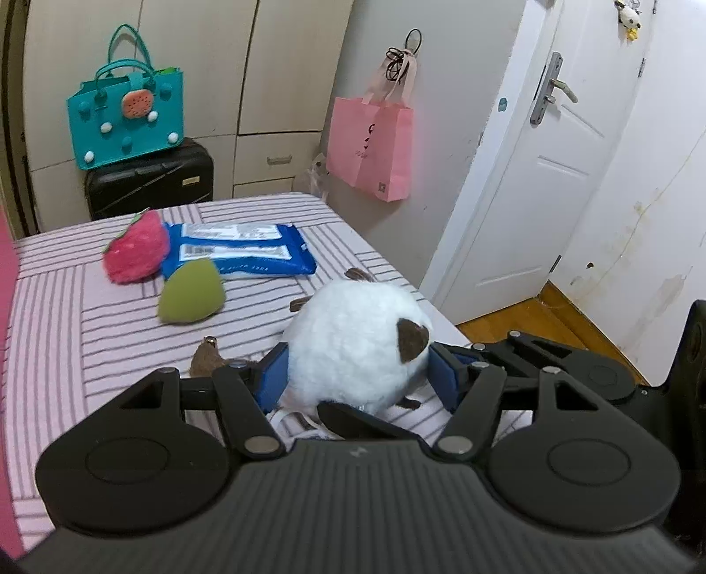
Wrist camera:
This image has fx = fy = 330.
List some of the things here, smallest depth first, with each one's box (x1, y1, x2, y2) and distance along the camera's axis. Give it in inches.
- green plush toy: [158, 258, 226, 324], 7.9 in
- pink plush strawberry: [103, 210, 169, 284], 8.2 in
- blue wet wipes package: [161, 222, 316, 279], 10.2 in
- teal tote bag: [67, 24, 184, 170], 21.2 in
- black suitcase: [84, 138, 214, 220], 28.5 in
- pink tote bag: [327, 50, 417, 201], 34.9 in
- white door: [440, 0, 652, 324], 35.4 in

